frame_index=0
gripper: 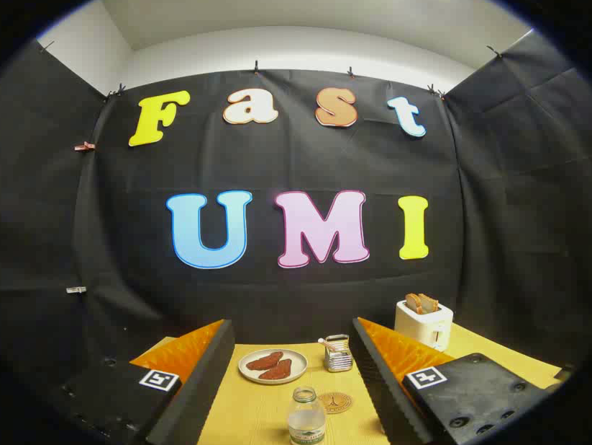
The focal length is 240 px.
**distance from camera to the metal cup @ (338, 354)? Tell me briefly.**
Somewhere near 54.2 cm.

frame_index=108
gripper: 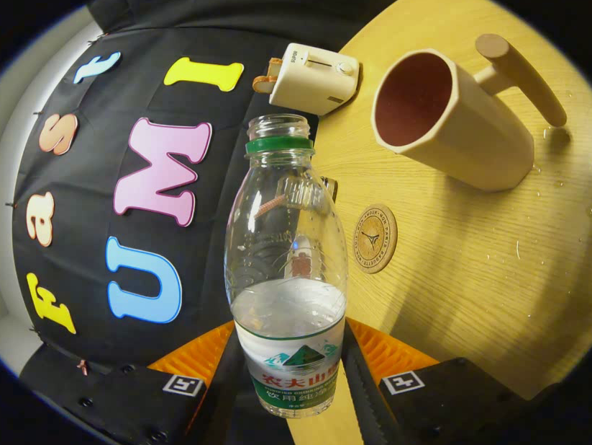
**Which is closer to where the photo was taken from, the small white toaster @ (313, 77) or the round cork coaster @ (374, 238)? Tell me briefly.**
The round cork coaster is nearer.

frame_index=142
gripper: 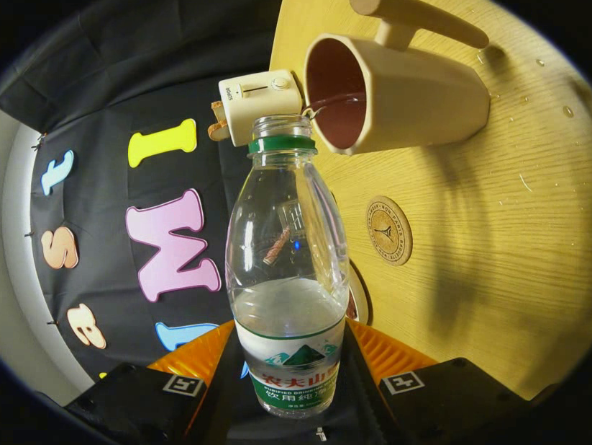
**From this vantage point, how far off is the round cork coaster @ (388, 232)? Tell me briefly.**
Around 31.0 cm.

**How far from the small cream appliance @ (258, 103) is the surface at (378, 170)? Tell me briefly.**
My estimate is 27.1 cm.

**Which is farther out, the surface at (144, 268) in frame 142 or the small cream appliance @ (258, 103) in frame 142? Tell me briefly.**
It would be the surface at (144, 268) in frame 142.

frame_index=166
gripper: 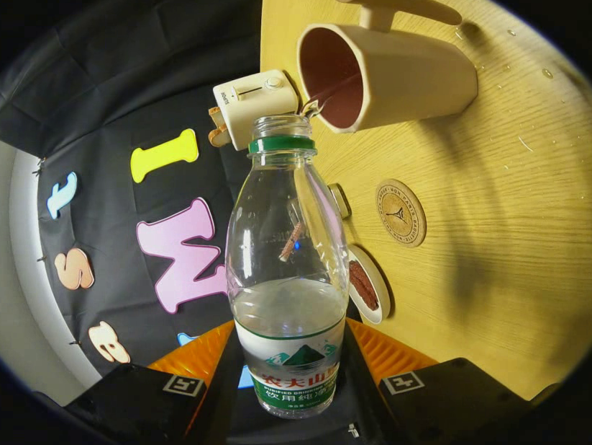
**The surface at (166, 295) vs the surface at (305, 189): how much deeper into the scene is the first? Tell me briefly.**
Around 55.2 cm, I think.

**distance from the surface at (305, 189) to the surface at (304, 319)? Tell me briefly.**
Looks like 6.4 cm.

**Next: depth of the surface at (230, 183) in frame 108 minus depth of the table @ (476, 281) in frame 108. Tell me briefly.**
Something like 51.4 cm.

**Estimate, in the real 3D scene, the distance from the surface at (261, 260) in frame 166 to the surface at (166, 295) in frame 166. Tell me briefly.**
About 73.7 cm, straight-line.

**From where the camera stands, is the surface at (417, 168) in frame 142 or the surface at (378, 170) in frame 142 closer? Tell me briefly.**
The surface at (417, 168) in frame 142 is nearer the lens.

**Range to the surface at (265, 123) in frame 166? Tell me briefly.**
I'd estimate 10.0 cm.

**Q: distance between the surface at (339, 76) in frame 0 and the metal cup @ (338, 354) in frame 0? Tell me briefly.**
I'd say 139.3 cm.

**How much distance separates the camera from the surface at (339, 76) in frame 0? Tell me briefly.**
Maybe 101.9 cm.

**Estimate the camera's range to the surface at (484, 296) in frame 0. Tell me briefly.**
Its depth is about 86.4 cm.

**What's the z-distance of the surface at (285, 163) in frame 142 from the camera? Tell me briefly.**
The camera is 9.9 cm from the surface at (285, 163) in frame 142.

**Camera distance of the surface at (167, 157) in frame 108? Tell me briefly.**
Depth: 62.0 cm.

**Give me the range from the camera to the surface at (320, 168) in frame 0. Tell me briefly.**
Around 89.9 cm.

